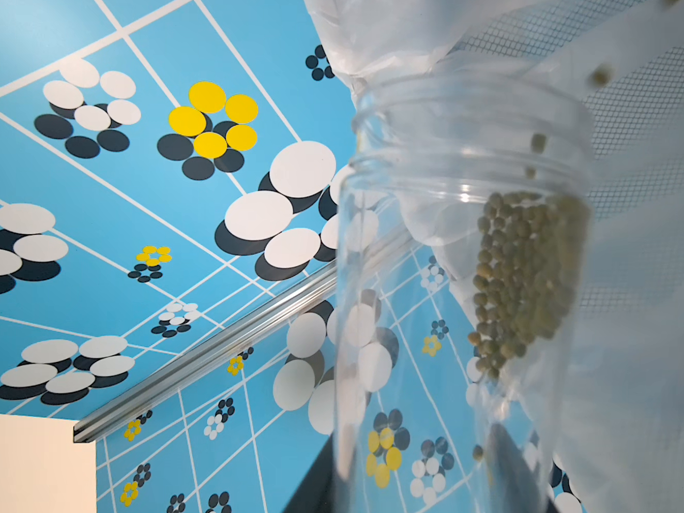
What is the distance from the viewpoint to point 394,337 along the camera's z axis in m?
0.12

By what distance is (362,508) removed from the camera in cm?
6.9

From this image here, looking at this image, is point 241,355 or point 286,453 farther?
point 241,355

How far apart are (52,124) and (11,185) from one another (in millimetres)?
84

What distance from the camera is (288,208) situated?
21.38 inches

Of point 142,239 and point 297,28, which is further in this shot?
point 142,239

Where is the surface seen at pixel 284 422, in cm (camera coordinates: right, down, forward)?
(-8.7, 25.6, 61.2)

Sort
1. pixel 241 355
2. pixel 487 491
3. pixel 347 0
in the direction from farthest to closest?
pixel 241 355 > pixel 347 0 > pixel 487 491

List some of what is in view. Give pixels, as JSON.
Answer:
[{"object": "tall clear jar", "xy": [458, 304]}]

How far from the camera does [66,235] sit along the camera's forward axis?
1.574 ft

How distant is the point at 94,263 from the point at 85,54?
264 millimetres

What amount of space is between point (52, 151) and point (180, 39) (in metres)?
0.17

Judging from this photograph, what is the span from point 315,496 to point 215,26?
0.38 m

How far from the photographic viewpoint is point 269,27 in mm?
355

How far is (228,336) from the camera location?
2.377 ft

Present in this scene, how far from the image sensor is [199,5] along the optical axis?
1.084 feet

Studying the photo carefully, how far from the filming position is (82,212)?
46.3 cm

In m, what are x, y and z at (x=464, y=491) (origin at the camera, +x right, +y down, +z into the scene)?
(0.026, 0.046, 0.070)
